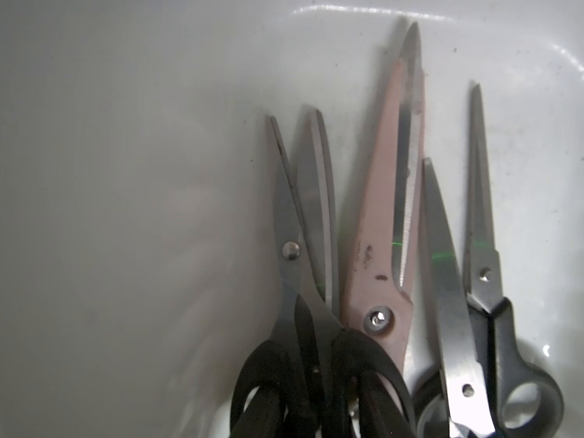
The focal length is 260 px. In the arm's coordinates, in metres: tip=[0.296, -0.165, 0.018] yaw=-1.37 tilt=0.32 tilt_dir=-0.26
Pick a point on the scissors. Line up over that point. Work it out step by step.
Scissors: at (480, 376)
Where the gripper would land: (317, 384)
Offset right in the image ≈ 0.063 m
Offset up in the image ≈ -0.002 m
Image right, in the arm's axes = (cos(yaw), sin(yaw)) = (cos(-1.37), sin(-1.37)) = (0.199, -0.980)
Image up, in the arm's axes = (-sin(yaw), cos(yaw)) = (0.980, 0.199)
Move = offset right × image right + offset up × image up = 0.063 × (0.199, -0.980) + (-0.002) × (0.980, 0.199) = (0.011, -0.062) m
New position = tip + move = (0.296, -0.165) + (0.011, -0.062) = (0.307, -0.227) m
Length of the move = √(0.011² + (-0.062)²) = 0.063 m
Lined up before moving (within 0.02 m)? 0.063 ≥ 0.02, so no
